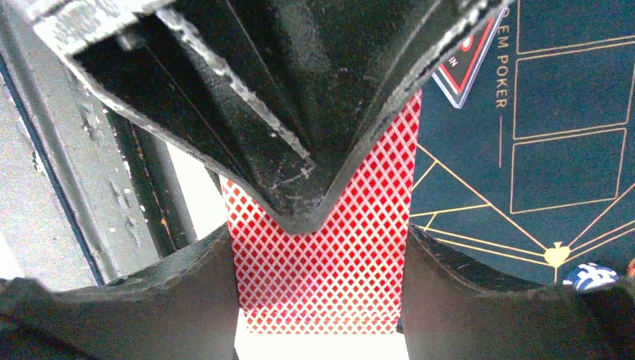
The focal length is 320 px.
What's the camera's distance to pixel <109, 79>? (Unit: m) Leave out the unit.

0.057

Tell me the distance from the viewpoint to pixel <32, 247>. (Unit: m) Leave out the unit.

0.267

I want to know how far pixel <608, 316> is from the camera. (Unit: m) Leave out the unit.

0.038

